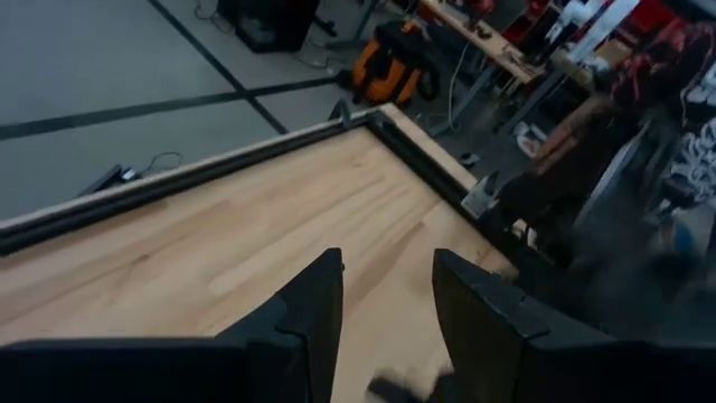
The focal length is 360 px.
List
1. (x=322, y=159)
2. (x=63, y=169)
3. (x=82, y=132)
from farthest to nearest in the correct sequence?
(x=82, y=132) → (x=63, y=169) → (x=322, y=159)

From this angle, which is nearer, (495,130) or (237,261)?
(237,261)

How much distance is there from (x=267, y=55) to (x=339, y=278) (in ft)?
9.15

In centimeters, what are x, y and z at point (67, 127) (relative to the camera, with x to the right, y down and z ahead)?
(-118.7, -31.6, 145.1)

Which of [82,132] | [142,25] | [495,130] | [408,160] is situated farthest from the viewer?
[495,130]

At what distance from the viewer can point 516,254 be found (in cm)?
78.4

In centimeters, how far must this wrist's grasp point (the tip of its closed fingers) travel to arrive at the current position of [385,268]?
49.8

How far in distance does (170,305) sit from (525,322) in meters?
0.43

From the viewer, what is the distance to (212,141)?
5.809 ft

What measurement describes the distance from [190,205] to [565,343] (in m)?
0.52

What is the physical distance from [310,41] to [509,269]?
283.2 centimetres

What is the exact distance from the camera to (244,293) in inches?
18.00

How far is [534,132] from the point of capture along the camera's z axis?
291.3cm

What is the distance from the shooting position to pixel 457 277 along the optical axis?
0.09 meters

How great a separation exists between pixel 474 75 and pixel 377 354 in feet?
11.20

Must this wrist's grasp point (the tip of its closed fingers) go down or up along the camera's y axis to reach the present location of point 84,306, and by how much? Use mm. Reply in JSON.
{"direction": "down", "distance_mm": 85}

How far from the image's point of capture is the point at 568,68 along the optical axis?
240.4 cm

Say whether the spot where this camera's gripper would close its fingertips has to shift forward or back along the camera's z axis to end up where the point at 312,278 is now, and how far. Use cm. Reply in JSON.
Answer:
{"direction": "back", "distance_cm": 2.7}

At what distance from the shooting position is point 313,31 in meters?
3.20

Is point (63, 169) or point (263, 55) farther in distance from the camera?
point (263, 55)

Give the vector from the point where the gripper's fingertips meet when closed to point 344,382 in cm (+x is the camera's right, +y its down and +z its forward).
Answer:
(-3.1, 19.9, 33.4)

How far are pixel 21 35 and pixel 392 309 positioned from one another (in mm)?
2155

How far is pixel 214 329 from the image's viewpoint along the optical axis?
41.2 cm

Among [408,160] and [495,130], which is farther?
[495,130]

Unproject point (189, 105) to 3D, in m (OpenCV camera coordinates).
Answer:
(-0.883, -0.512, 1.859)

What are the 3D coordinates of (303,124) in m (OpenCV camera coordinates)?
(-0.349, -0.491, 2.223)

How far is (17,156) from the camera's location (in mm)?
1280
